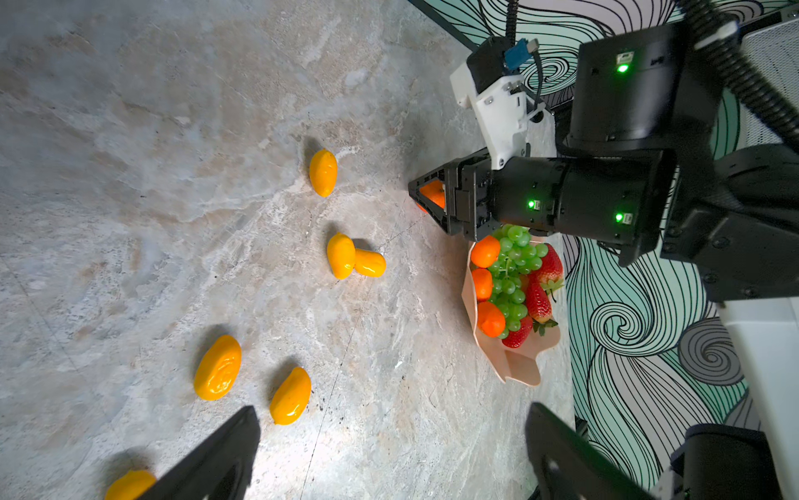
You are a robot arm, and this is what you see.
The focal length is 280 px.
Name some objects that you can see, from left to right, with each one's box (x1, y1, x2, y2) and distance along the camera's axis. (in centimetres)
1. yellow mango: [194, 335, 242, 401]; 18.5 cm
2. yellow mango: [270, 367, 312, 425]; 21.6 cm
3. yellow mango: [310, 150, 337, 197]; 24.1 cm
4. yellow mango: [327, 233, 356, 280]; 24.9 cm
5. yellow mango: [355, 249, 386, 278]; 27.2 cm
6. beige fruit bowl: [462, 243, 561, 386]; 39.0 cm
7. red strawberry: [502, 316, 534, 349]; 38.9 cm
8. red strawberry: [526, 281, 558, 336]; 38.4 cm
9. red strawberry: [531, 243, 564, 293]; 39.5 cm

